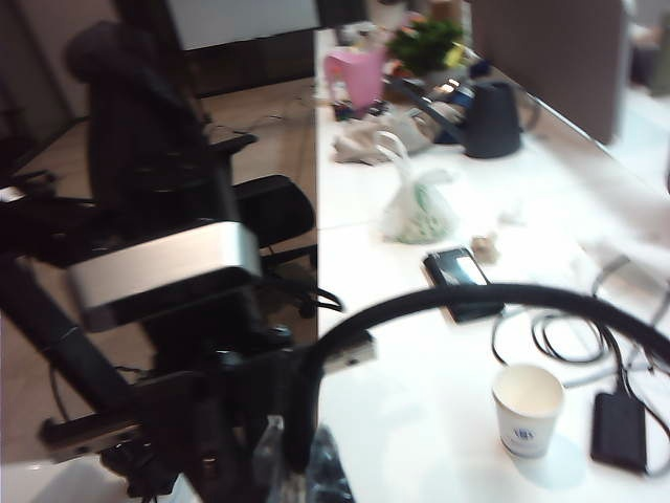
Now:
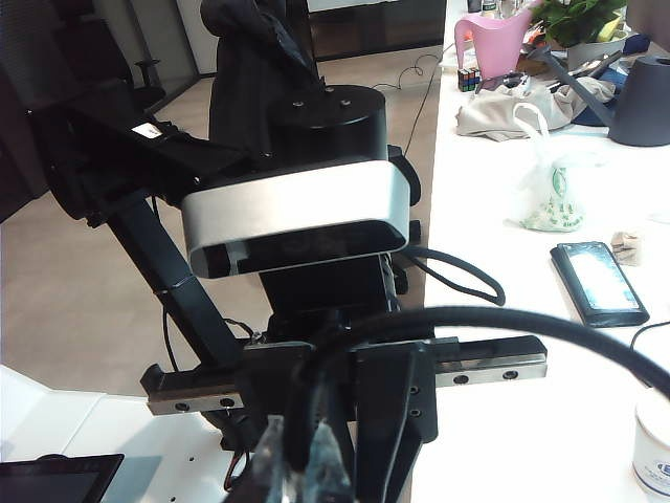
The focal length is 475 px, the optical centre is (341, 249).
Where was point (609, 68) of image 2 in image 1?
[459, 92]
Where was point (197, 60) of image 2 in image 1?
[70, 104]
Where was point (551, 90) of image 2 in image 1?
[411, 116]
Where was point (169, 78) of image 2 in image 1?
[39, 125]
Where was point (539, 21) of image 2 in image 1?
[395, 54]
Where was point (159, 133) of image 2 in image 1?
[23, 194]
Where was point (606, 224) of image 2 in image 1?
[466, 231]
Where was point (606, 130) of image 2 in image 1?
[461, 147]
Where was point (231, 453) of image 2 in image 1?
[140, 499]
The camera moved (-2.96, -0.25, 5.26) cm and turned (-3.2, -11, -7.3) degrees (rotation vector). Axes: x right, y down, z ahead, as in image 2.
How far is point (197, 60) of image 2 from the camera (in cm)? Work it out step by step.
In image 1: (70, 104)
Lens distortion: small
Without the rotation = (70, 104) rotated by (3.2, 11, 7.3) degrees = (196, 62)
Shift in y = 62 - 60 = 2 px, too small to triangulate
Depth by eye ≈ 526.1 cm
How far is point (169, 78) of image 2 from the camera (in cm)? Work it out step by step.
In image 1: (39, 125)
Lens distortion: small
Without the rotation = (39, 125) rotated by (3.2, 11, 7.3) degrees = (168, 80)
Shift in y = 80 - 78 = 2 px, too small to triangulate
Depth by eye ≈ 482.3 cm
